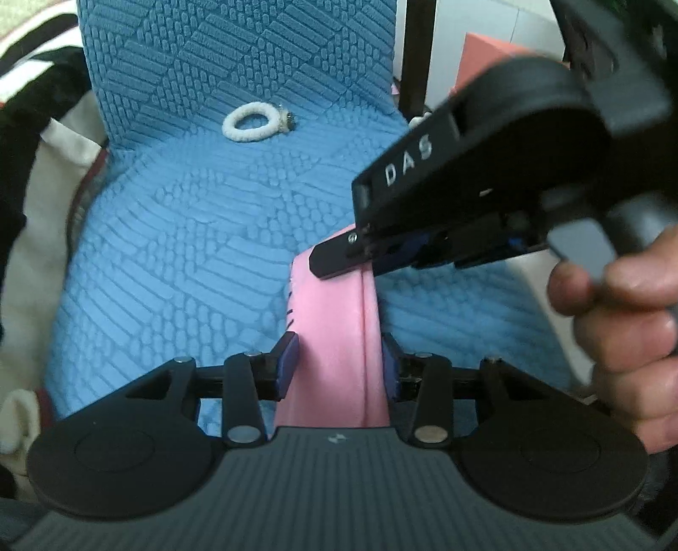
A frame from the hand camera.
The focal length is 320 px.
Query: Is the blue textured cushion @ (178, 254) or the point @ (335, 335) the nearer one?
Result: The point @ (335, 335)
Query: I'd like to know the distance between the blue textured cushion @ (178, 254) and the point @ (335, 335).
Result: ~0.168 m
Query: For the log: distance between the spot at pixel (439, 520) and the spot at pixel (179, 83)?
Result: ~0.447 m
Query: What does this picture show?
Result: It shows a gripper and a hand-held black device at a soft-looking pink object on a blue textured surface, with a small white ring-shaped item behind it.
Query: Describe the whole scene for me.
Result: A black gripper reaches in from the bottom, with its jaws on either side of an upright pink object that stands on a blue, textured padded surface. A hand on the right holds a black device marked "DAS", whose tip is at the top of the pink object. A white ring-shaped item lies further back on the blue surface, and there is black and pale fabric on the left.
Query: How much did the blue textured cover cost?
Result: The photo doesn't show what the cover cost, so I can't tell.
